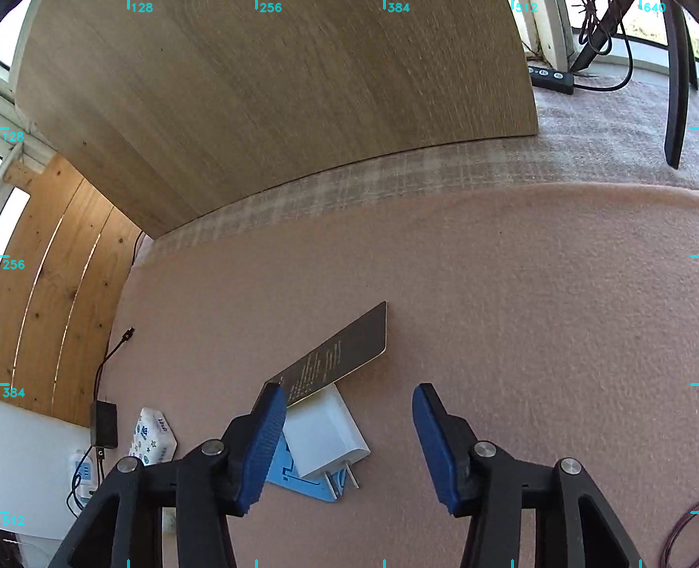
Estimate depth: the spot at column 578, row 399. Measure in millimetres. 101
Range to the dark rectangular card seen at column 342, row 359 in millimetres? 147
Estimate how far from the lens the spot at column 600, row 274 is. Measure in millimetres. 116
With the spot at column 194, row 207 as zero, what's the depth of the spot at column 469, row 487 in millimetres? -282
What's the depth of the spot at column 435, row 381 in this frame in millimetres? 141
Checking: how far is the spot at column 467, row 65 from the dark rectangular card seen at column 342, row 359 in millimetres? 194
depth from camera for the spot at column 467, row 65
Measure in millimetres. 143
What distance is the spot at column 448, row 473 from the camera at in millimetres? 65
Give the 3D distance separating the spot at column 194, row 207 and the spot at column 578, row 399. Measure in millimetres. 415
